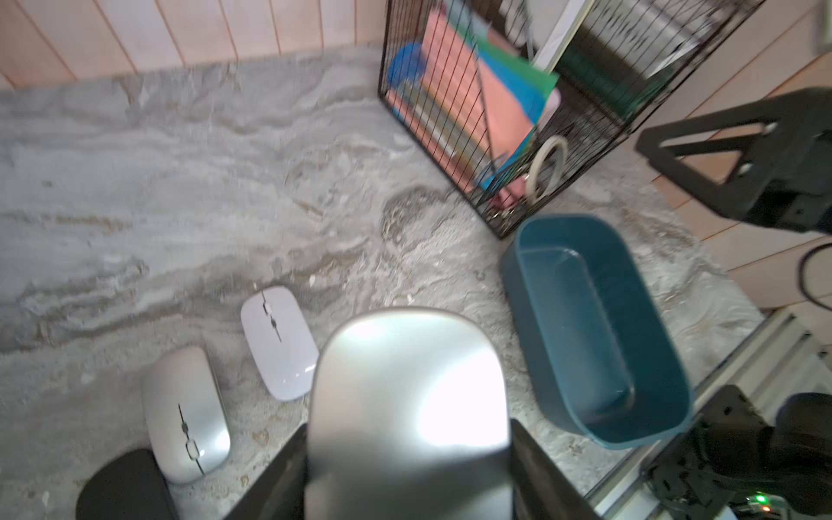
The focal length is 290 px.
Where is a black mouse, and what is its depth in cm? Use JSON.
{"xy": [126, 486], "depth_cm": 23.7}
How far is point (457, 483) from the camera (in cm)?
7.0
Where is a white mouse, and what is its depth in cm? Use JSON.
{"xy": [276, 342], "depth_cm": 29.1}
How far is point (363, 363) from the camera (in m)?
0.076
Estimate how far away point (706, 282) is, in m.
0.467
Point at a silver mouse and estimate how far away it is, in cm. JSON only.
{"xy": [405, 387], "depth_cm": 7.5}
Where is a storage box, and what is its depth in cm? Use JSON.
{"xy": [586, 324], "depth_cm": 39.0}
